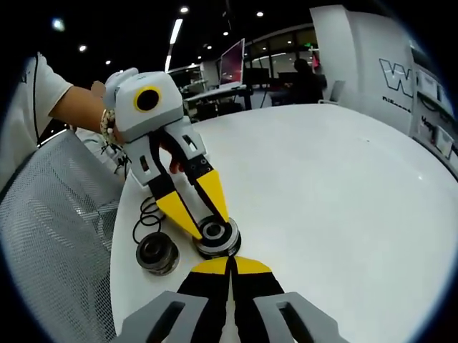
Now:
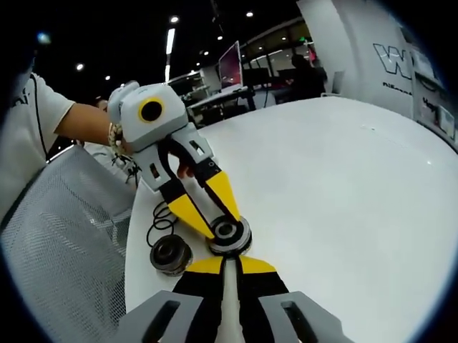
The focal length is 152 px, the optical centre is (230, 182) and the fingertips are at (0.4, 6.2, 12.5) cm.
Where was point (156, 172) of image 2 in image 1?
[146, 165]
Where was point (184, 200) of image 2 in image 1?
[173, 197]
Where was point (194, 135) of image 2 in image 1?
[188, 129]
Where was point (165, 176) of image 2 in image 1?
[155, 170]
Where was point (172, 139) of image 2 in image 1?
[165, 132]
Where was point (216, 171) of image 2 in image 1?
[208, 169]
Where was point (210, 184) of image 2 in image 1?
[200, 183]
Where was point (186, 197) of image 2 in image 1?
[175, 194]
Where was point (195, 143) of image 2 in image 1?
[188, 138]
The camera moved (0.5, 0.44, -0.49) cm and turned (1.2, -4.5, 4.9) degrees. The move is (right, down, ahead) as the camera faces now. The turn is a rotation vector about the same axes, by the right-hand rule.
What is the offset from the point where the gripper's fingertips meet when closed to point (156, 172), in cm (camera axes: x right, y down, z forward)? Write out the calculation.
In image 1: (146, 165)
Lens distortion: too large to triangulate
Depth: about 14.3 cm
Right of the camera: about -7.7 cm
Down from the camera: about -1.0 cm
From the fingertips = (right, down, depth) - fingertips = (-7.7, -1.0, 14.3) - (0.4, 6.2, 12.5) = (-8.1, -7.2, 1.8) cm
If I closed now, would that point be between the fingertips? no
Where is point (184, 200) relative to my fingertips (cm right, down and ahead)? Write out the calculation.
In image 1: (173, 197)
Lens distortion: small
Corrected for the turn = (173, 197) rotated by (-1.2, 4.5, -4.9) degrees = (188, 204)
Disparity in x = 188 - 184 = 4 px, too small to triangulate
Depth: about 13.9 cm
Right of the camera: about -4.4 cm
Down from the camera: about 1.7 cm
From the fingertips = (right, down, depth) - fingertips = (-4.4, 1.7, 13.9) - (0.4, 6.2, 12.5) = (-4.8, -4.5, 1.4) cm
If I closed now, would that point be between the fingertips? no
